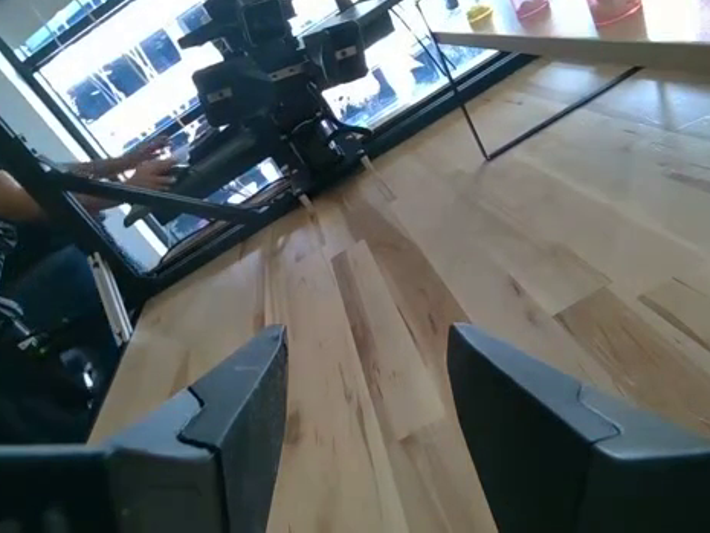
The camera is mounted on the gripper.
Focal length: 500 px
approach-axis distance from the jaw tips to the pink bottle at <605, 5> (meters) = 0.205
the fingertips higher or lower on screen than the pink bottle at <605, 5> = lower
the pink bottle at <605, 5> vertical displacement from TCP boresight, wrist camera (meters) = up 0.091
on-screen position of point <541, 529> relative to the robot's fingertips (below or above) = below
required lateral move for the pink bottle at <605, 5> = right
